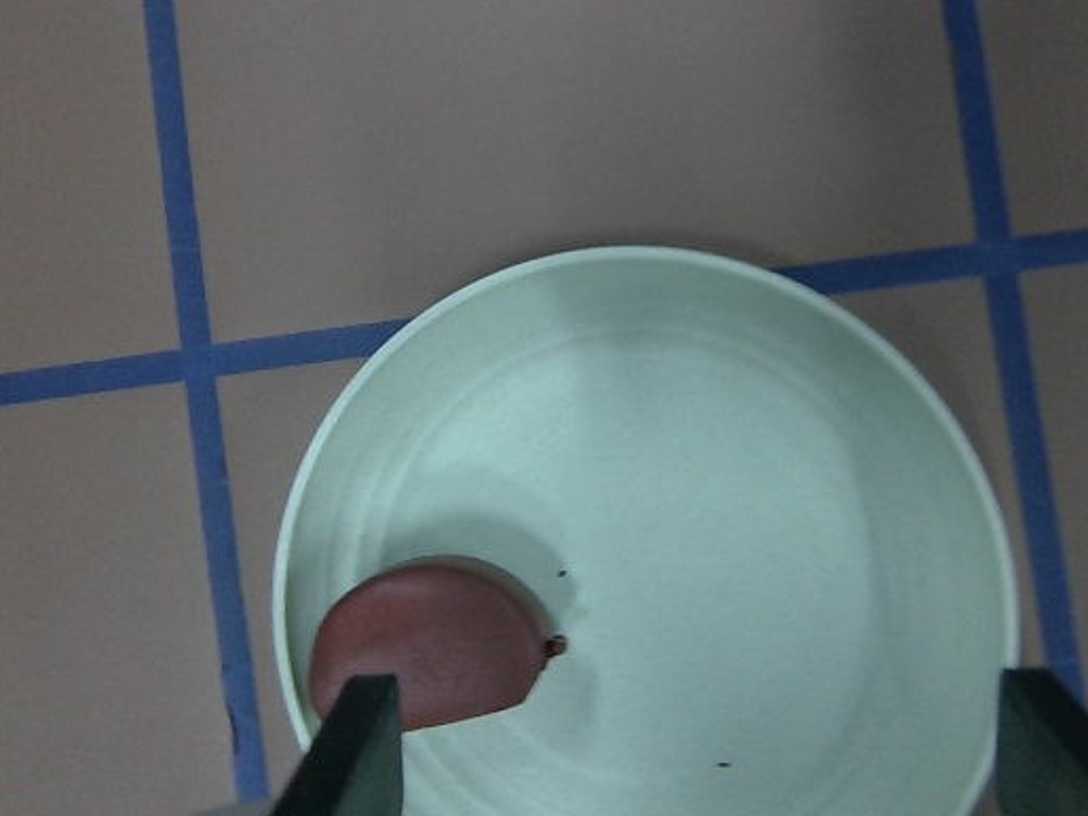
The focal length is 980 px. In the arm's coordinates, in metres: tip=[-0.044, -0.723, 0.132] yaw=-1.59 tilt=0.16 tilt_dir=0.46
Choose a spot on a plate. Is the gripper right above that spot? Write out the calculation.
Plate: pixel (744, 508)
Where the gripper would land: (690, 557)
Offset right in the image ≈ 0.016 m
Offset up in the image ≈ 0.014 m
Image right, in the arm's axes = (cos(yaw), sin(yaw)) = (cos(-1.59), sin(-1.59)) = (-0.019, -1.000)
Image up, in the arm's axes = (-sin(yaw), cos(yaw)) = (1.000, -0.019)
Move = offset right × image right + offset up × image up = 0.016 × (-0.019, -1.000) + 0.014 × (1.000, -0.019) = (0.014, -0.016) m
Target = tip + move = (-0.044, -0.723) + (0.014, -0.016) = (-0.030, -0.739) m
Distance to move = √(0.014² + (-0.016)²) = 0.021 m
Lined up (within 0.02 m)? 0.021 ≥ 0.02, so no
